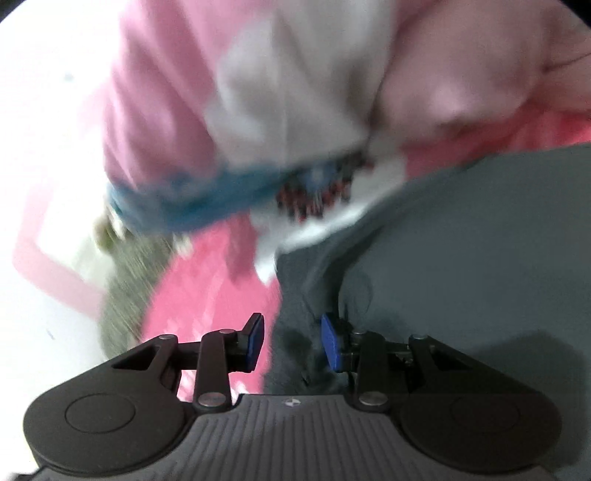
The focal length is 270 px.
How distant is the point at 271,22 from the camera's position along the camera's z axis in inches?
3.37

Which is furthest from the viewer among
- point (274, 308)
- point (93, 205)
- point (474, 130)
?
point (93, 205)

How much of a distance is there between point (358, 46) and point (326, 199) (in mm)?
175

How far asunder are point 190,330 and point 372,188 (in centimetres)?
31.4

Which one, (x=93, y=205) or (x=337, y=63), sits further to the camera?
(x=93, y=205)

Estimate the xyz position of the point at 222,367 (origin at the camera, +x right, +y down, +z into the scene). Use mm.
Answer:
(-20, 33, 75)

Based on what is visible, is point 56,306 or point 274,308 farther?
point 56,306

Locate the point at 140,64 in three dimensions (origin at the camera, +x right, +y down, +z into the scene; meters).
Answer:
(-0.093, -0.115, 0.120)

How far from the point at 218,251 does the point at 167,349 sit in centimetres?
35.2

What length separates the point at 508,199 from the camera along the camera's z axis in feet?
0.392

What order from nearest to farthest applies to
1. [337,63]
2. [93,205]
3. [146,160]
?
[337,63] < [146,160] < [93,205]

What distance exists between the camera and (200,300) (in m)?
0.396

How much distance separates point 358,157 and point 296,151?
0.264 ft

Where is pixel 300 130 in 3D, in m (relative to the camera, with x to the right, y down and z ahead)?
(0.005, -0.075, 0.157)

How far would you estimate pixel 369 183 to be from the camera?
22.3 centimetres

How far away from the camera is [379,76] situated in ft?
0.352

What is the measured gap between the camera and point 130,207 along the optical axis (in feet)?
0.661

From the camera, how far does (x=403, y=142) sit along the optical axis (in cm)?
17.9

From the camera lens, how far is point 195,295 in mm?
421

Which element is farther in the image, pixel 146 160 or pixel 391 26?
pixel 146 160

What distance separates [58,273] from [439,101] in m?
0.976

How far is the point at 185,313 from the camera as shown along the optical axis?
0.418 meters

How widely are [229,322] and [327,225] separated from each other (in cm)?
15.3
